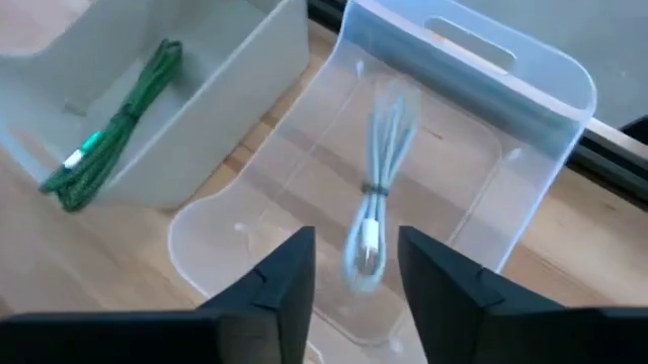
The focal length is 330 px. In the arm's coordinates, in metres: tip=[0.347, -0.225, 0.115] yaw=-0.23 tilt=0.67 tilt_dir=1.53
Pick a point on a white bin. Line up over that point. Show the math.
White bin: at (68, 82)
Spot straight below the gripper: (372, 261)
Error right in the picture ≈ -0.222 m
Error up in the picture ≈ 0.129 m
Picture right, in the arm's axes = (cos(yaw), sin(yaw)) = (cos(-0.23), sin(-0.23)) = (0.974, -0.228)
Picture up, in the arm's axes = (-sin(yaw), cos(yaw)) = (0.228, 0.974)
Move = error right × picture right + error up × picture up = -0.222 × (0.974, -0.228) + 0.129 × (0.228, 0.974) = (-0.187, 0.176) m
Goal = tip + move = (0.347, -0.225) + (-0.187, 0.176) = (0.160, -0.049) m
Length of the move = √((-0.187)² + 0.176²) = 0.257 m
Lined up before the move (within 0.02 m)? 0.257 ≥ 0.02, so no
